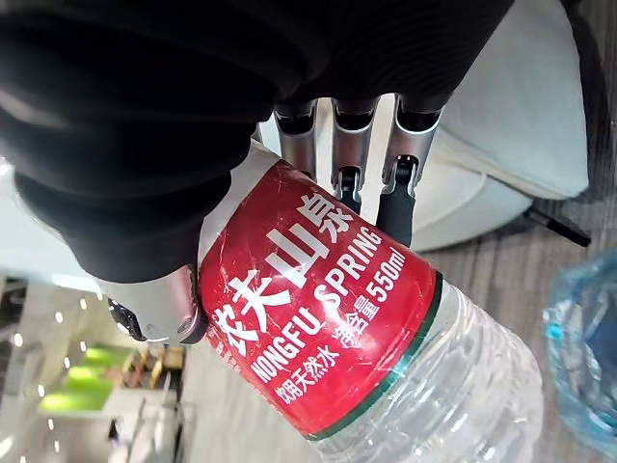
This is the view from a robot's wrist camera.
I'd like to know the distance between the spot at pixel column 477, row 310 and the spot at pixel column 389, row 195. Report lengths in centimetres.
Answer:
The distance is about 6.7 cm.
Estimate how far the spot at pixel column 404, row 125 lies from the spot at pixel column 519, row 110 in the physical scene. Report lengths in centimetres.
Answer:
It's about 42.0 cm.
Report the depth value at the spot at pixel column 551, row 149. Report lengths in centimetres.
Answer:
About 41.6 cm.
Quick check: how far is the spot at pixel column 551, row 149 from the spot at pixel column 457, row 411 (centimetres)?
Answer:
Roughly 49.3 cm.
